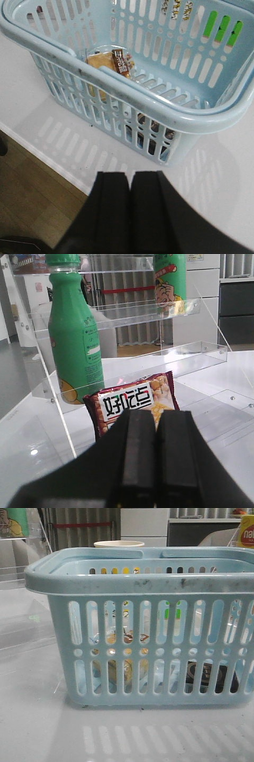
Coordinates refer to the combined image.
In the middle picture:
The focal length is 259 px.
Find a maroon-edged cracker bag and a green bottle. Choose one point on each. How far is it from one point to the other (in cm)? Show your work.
Maroon-edged cracker bag: at (133, 399), depth ≈ 36.7 cm
Green bottle: at (75, 339), depth ≈ 34.7 cm
Gap across the image ≈ 11.2 cm
Depth gap = 36.7 - 34.7 = 2.0 cm
Total distance = sqrt(gap across the image^2 + depth gap^2) = sqrt(11.2^2 + 2.0^2) = 11.4 cm
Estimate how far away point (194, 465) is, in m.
0.077
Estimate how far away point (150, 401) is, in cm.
38.2
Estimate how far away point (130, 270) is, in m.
0.557
